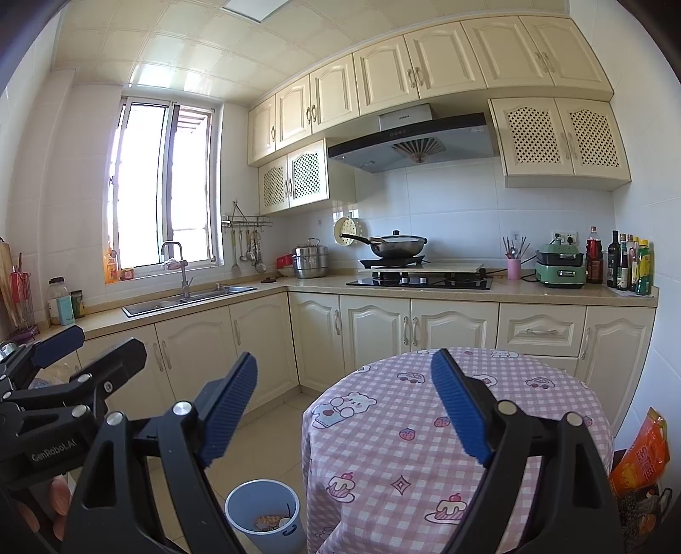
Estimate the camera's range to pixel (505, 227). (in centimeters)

around 131.4 cm

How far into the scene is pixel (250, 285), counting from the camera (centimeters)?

around 172.7 cm

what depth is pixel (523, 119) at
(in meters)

around 0.878 m

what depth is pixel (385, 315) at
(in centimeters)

around 125.2 cm

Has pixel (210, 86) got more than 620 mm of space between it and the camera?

yes

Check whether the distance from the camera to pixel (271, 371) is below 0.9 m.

no

